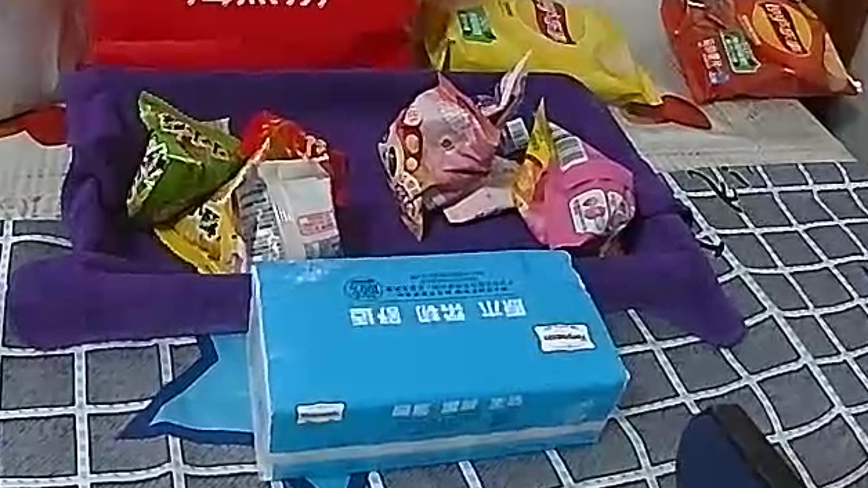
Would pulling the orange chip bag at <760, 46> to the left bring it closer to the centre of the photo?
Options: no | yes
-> yes
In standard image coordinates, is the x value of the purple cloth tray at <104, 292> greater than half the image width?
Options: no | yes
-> no
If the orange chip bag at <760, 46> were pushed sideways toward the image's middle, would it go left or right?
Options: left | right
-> left
